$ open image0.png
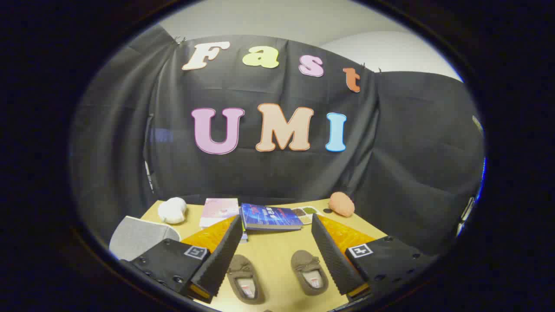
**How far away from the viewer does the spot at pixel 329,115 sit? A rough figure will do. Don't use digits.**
eight hundred eighty millimetres

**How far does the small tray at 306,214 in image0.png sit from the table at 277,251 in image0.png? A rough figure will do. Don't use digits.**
three hundred seven millimetres

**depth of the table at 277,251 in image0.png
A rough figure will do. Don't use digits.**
four hundred seventeen millimetres

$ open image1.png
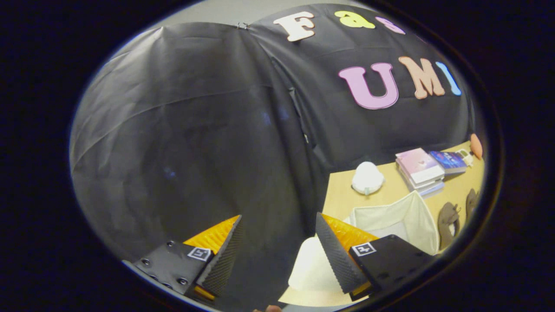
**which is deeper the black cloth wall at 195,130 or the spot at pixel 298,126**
the spot at pixel 298,126

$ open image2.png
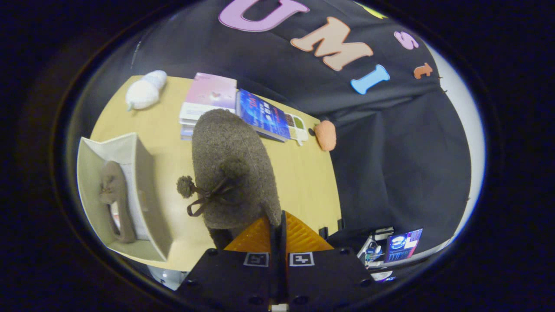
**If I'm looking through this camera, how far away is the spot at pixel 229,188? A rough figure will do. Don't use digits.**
one hundred eight millimetres

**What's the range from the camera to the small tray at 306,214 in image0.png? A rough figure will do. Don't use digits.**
six hundred eighty-two millimetres

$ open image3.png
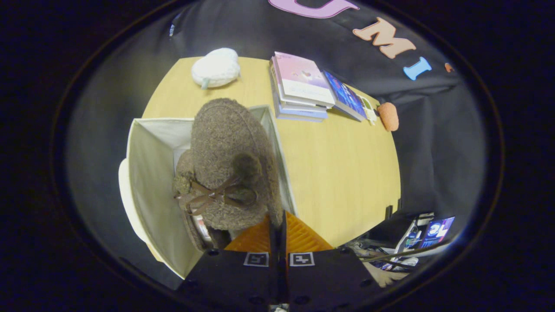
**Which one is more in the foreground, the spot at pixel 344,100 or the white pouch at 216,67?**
the white pouch at 216,67

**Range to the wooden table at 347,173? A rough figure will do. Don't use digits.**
four hundred twenty-nine millimetres

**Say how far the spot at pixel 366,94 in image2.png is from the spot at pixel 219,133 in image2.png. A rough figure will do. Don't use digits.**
one thousand nine millimetres

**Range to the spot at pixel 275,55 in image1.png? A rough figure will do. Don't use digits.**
six hundred twenty-one millimetres

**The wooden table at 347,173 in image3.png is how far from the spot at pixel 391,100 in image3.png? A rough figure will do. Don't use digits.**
nine hundred thirty-three millimetres

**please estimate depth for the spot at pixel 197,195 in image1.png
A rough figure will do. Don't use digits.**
two hundred ninety-one millimetres

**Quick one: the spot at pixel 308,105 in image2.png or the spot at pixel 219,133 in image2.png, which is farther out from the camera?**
the spot at pixel 308,105 in image2.png

